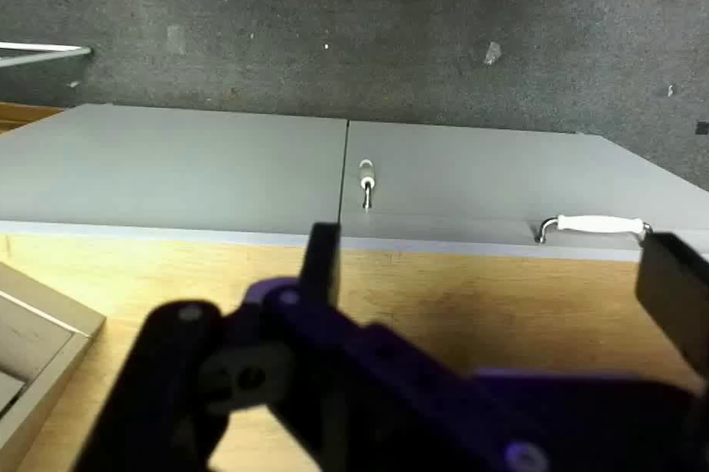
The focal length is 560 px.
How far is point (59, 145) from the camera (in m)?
0.97
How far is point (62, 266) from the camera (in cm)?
58.6
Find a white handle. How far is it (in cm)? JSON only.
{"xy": [599, 224], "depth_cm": 67.1}
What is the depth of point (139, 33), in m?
1.45
